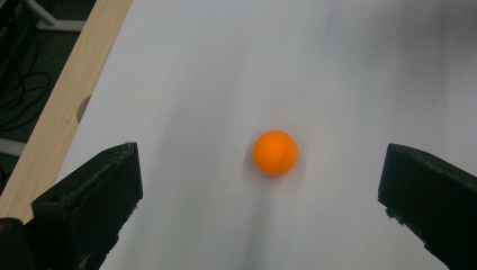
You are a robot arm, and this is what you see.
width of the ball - 1.6 inches
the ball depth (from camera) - 8.0 inches
